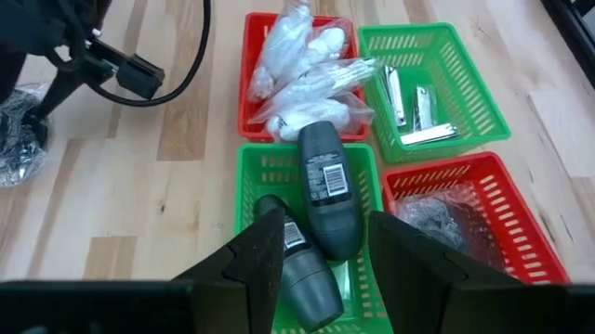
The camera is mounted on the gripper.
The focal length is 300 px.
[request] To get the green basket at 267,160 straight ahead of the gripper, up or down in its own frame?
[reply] Down.
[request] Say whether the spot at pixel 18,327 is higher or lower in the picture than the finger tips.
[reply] Lower.
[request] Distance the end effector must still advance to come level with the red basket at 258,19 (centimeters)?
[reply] Roughly 25.8 centimeters.
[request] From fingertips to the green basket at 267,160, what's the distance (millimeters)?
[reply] Roughly 158 millimeters.
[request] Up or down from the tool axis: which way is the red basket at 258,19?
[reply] Up.
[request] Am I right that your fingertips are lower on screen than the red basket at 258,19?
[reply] Yes.
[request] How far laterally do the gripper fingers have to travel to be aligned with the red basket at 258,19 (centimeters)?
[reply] 5.1 centimeters to the left.
